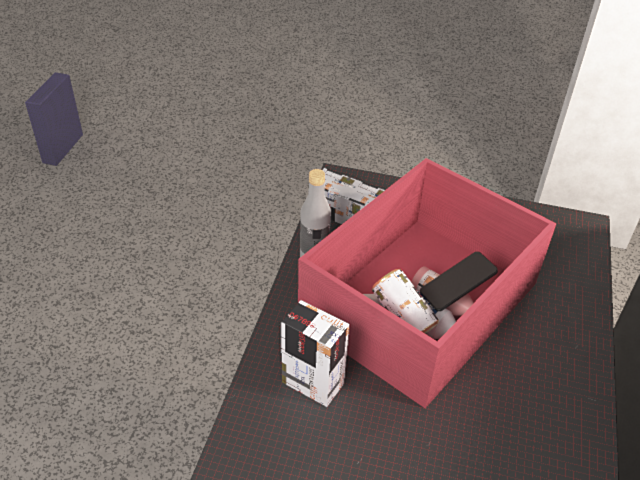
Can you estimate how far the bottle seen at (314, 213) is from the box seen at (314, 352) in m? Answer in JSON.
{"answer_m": 0.32}
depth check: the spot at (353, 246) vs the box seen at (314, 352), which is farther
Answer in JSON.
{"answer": "spot at (353, 246)"}
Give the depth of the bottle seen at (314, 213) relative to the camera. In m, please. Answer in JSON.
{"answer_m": 1.43}
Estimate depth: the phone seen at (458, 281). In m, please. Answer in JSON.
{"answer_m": 1.40}
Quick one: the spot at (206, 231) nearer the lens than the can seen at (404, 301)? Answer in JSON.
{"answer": false}
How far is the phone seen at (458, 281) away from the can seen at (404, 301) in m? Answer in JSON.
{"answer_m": 0.15}
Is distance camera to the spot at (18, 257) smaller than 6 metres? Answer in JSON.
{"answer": true}
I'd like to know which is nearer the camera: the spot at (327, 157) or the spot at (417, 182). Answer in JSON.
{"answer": "spot at (417, 182)"}
